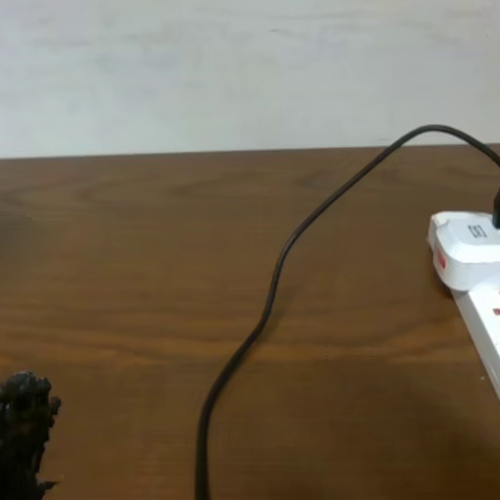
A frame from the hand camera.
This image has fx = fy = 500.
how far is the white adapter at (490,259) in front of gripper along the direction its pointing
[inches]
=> 8.4 inches.
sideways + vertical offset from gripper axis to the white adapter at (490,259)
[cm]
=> Right 14.0 centimetres and down 8.4 centimetres.
